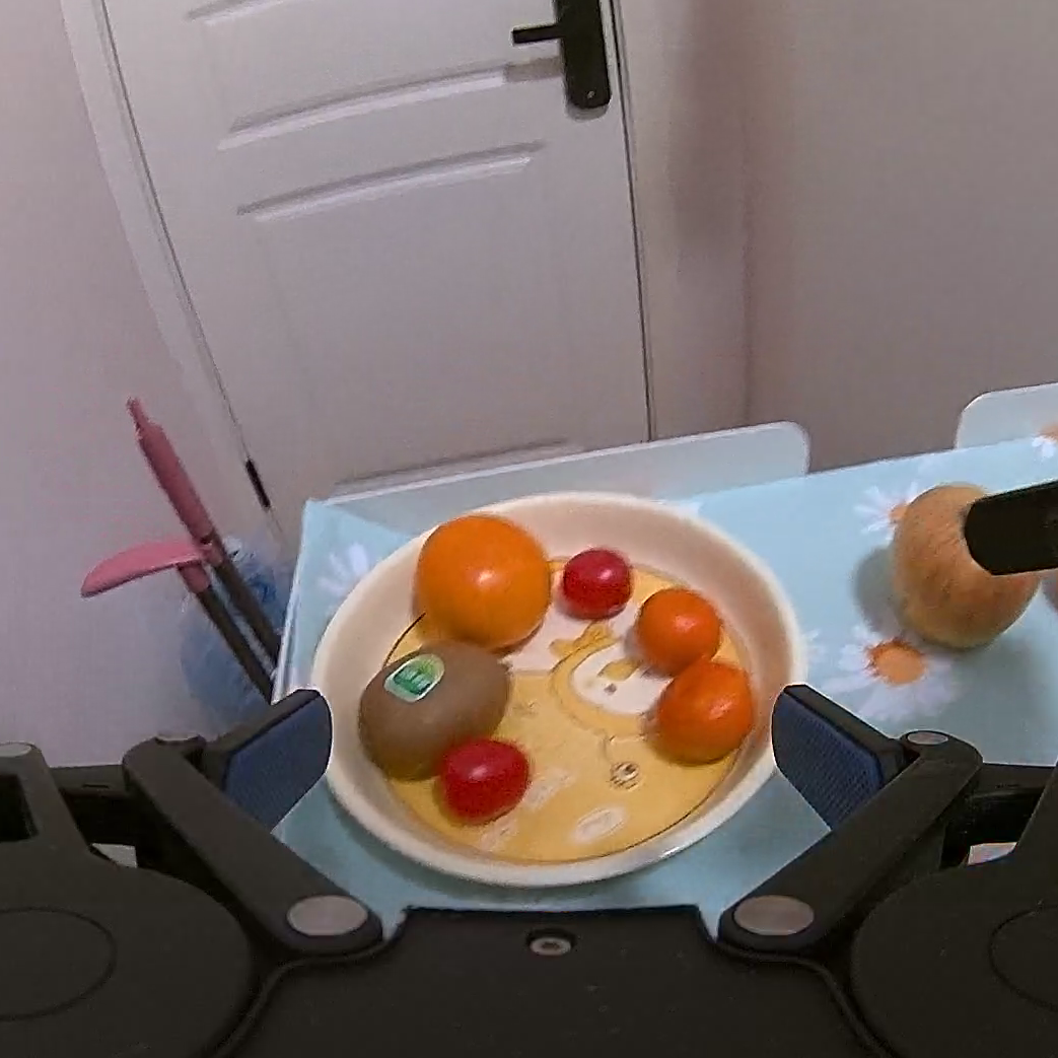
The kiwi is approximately 4.1 cm in width.
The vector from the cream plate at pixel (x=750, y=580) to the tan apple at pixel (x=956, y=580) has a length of 9.0 cm.
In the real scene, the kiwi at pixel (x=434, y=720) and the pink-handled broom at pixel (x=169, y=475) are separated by 30.2 cm, point to point.
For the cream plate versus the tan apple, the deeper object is the cream plate.
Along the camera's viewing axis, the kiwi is 27.4 cm out.
